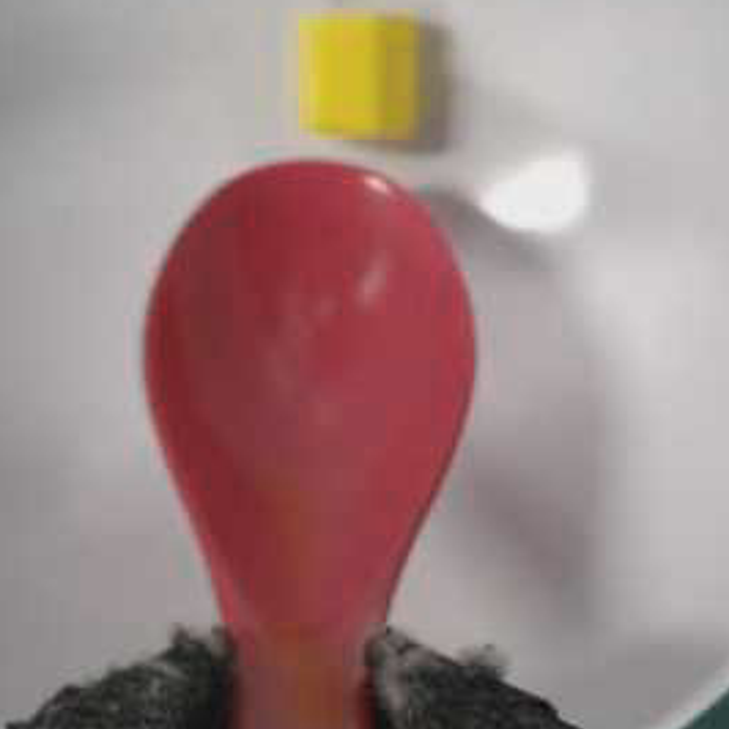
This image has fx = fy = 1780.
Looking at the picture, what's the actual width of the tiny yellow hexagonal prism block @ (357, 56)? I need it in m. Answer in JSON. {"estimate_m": 0.016}
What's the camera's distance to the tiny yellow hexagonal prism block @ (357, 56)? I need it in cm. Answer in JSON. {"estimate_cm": 22.8}
